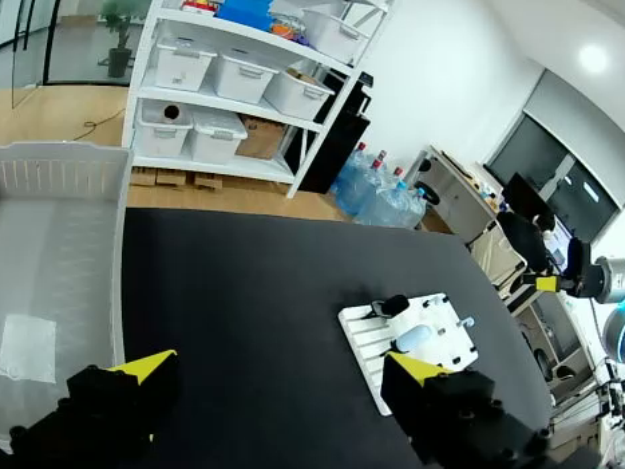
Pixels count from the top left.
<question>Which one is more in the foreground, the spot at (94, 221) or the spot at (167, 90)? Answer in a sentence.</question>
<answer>It looks like the spot at (94, 221) is nearer.</answer>
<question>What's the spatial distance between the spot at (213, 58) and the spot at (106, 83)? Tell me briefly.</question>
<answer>About 1.83m, straight-line.</answer>
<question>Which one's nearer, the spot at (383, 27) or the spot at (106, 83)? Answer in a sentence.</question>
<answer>The closer one is the spot at (383, 27).</answer>
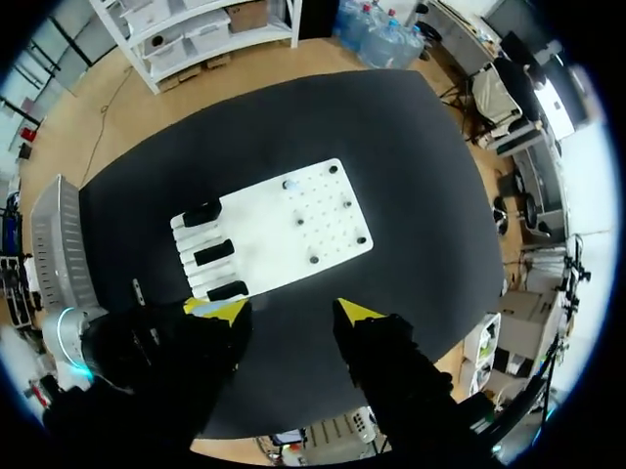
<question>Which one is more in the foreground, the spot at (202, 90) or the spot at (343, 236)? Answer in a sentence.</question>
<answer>It looks like the spot at (343, 236) is nearer.</answer>
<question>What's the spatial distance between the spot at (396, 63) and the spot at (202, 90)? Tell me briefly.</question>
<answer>About 1.47m, straight-line.</answer>
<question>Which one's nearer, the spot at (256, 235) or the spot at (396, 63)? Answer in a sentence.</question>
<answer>The closer one is the spot at (256, 235).</answer>
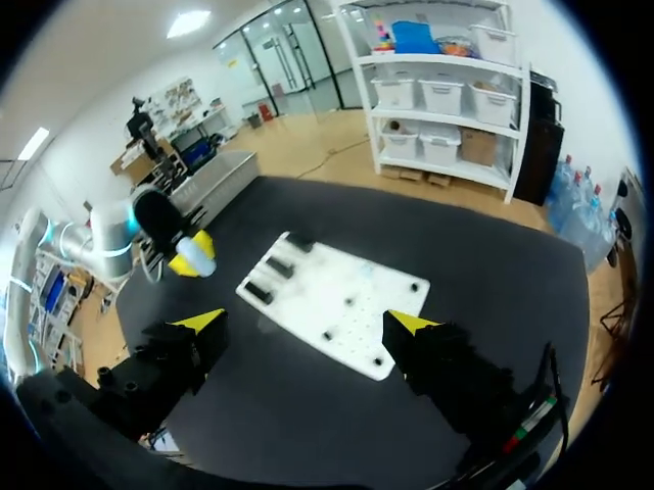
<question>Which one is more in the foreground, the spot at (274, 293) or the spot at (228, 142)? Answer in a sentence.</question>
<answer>It looks like the spot at (274, 293) is nearer.</answer>
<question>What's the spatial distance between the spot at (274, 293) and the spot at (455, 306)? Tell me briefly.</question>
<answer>About 0.29m, straight-line.</answer>
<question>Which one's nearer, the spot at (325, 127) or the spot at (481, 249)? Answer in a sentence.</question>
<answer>The closer one is the spot at (481, 249).</answer>
